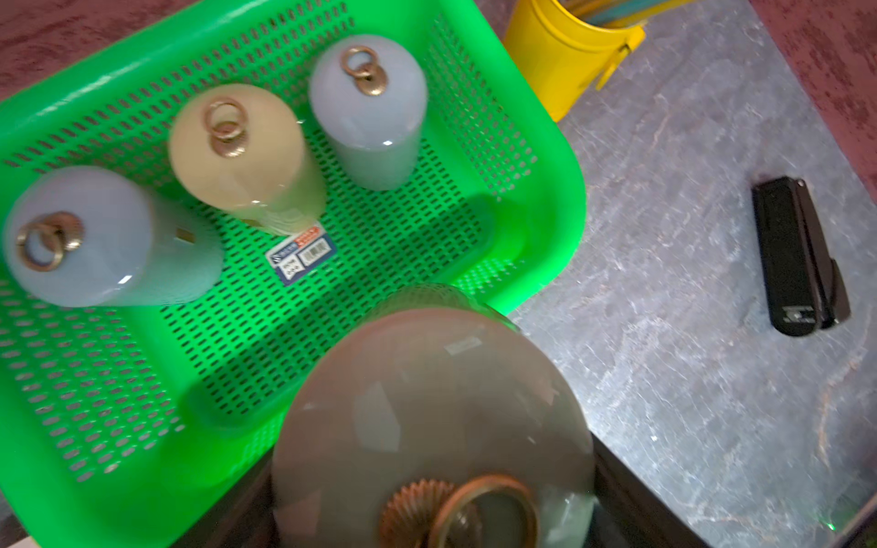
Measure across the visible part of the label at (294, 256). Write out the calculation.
Physical size ≈ 5.5 cm
Endpoints: (275, 270), (327, 234)
Apparent size = √((327 − 275)² + (270 − 234)²) = 63 px
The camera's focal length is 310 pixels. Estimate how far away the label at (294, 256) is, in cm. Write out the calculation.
Depth = focal length × physical size ÷ apparent size = 310 × 5.5 ÷ 63 = 27.1 cm
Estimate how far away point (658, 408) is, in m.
0.31
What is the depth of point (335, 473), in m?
0.07
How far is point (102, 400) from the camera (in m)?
0.21
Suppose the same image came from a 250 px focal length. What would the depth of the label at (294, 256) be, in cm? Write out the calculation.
Depth = focal length × physical size ÷ apparent size = 250 × 5.5 ÷ 63 = 21.8 cm
